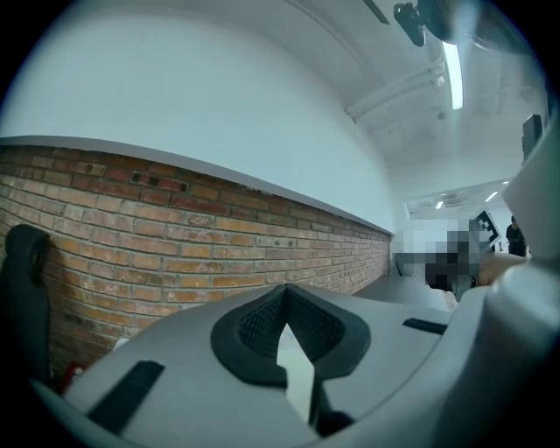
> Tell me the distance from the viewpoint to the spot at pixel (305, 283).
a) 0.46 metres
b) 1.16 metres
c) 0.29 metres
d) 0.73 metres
d)
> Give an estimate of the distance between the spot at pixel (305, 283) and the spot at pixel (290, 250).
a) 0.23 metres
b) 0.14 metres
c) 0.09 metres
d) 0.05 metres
a)
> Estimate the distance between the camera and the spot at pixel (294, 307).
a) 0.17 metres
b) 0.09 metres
b)
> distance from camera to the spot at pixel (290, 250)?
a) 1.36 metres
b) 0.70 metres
b)
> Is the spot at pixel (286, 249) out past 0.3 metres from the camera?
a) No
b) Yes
b)
